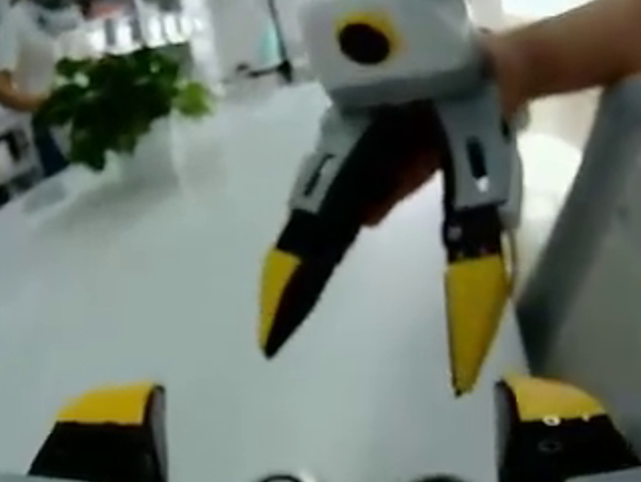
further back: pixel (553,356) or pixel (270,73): pixel (270,73)
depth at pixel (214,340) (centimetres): 35.3
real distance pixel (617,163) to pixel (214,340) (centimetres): 33.8
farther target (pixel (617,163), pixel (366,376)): pixel (366,376)
